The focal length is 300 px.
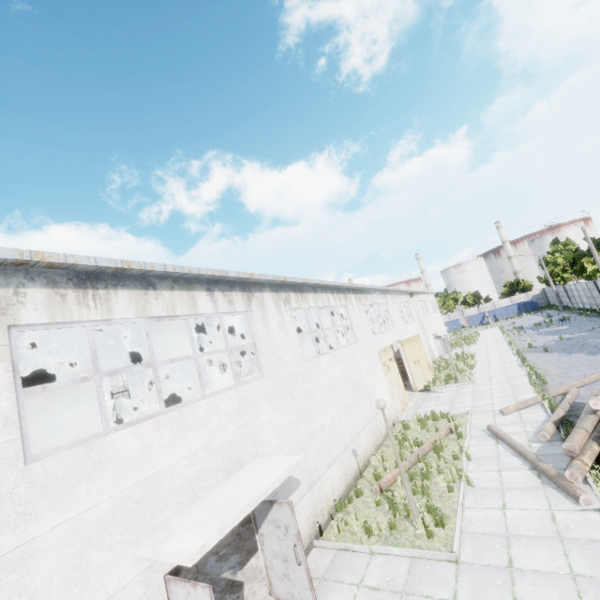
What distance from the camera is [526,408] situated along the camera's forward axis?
45.2 feet

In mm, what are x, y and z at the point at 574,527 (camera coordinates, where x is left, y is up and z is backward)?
(-6099, -5056, -6672)

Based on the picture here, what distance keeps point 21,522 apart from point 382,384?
50.7 feet

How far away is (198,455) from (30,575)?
288 cm

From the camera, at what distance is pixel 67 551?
437cm

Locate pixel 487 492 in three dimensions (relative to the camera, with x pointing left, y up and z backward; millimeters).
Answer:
(-5416, -5579, -8688)

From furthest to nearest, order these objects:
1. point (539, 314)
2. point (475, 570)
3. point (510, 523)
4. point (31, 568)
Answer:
point (539, 314)
point (510, 523)
point (475, 570)
point (31, 568)

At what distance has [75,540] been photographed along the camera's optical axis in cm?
448

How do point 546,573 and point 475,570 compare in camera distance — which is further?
point 475,570

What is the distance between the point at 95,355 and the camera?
18.1ft

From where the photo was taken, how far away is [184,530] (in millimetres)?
5078

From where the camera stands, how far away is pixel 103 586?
457 centimetres

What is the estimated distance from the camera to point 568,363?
18.8 meters

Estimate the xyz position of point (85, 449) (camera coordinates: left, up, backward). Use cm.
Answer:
(352, -246, -493)

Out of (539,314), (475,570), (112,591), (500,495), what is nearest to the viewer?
(112,591)

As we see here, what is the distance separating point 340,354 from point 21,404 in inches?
436

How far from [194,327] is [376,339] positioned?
10879 mm

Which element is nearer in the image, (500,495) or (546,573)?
(546,573)

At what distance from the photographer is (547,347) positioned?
2462 centimetres

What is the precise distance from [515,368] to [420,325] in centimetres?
1244

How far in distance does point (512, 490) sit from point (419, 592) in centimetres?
424

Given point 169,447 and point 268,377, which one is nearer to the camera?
point 169,447

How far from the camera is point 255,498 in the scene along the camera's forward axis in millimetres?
5547
